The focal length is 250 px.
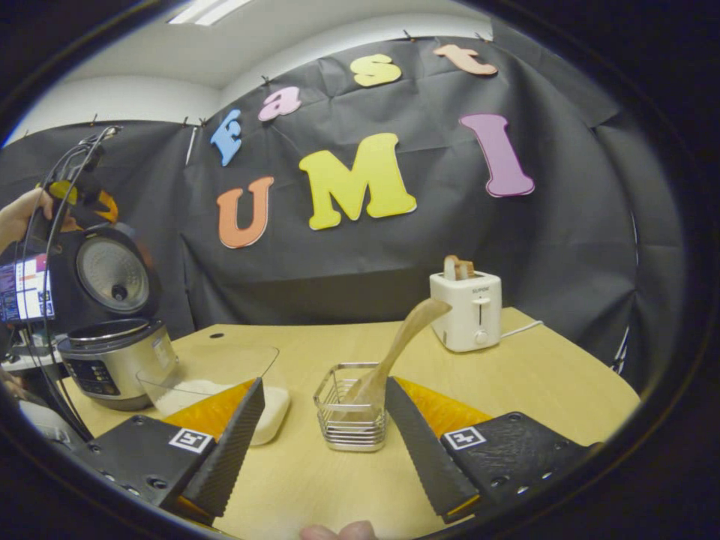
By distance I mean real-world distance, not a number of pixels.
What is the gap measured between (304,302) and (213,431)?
2.608 ft

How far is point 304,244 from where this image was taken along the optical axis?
0.81m

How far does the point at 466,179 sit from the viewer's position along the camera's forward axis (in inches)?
24.56

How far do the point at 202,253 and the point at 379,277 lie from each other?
0.81 meters

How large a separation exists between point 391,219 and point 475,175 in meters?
0.30

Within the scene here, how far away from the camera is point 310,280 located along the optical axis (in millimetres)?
818

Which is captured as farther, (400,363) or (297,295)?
(297,295)

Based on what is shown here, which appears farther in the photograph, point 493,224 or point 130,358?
point 493,224

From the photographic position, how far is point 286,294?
860 mm

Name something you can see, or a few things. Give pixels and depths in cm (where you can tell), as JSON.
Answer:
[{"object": "wire chopstick holder", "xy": [352, 409]}, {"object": "rice cooker", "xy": [115, 360], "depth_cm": 20.8}, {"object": "wooden table", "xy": [517, 375], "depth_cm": 33.4}, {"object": "wooden spoon", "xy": [401, 341], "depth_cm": 23.0}, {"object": "white toaster", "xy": [465, 311], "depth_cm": 45.8}]

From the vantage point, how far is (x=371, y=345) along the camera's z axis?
1.955ft

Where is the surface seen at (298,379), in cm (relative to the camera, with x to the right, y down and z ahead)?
(-11.9, 24.9, 44.1)

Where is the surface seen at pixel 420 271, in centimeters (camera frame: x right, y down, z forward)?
(17.8, 0.0, 71.2)

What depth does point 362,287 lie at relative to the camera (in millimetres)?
771

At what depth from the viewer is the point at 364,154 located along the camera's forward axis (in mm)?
712

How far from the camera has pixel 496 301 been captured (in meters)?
0.45

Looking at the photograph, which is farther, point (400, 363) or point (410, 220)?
point (410, 220)

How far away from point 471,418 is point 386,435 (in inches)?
9.11
